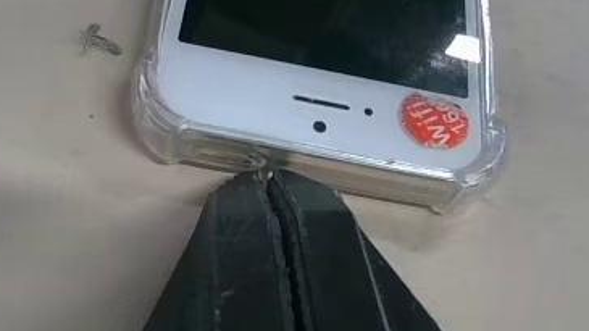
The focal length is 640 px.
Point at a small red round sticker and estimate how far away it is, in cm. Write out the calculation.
Position in the image: (436, 118)
Edge pixels: (399, 114), (468, 133)
Apparent size = √((468 − 399)² + (133 − 114)²) = 72 px
Physical size ≈ 1.2 cm
Distance from the camera = focal length × physical size ÷ apparent size = 640 × 1.2 ÷ 72 = 10.7 cm
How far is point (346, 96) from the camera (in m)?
0.107
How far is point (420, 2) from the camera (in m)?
0.118
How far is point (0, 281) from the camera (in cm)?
8.9
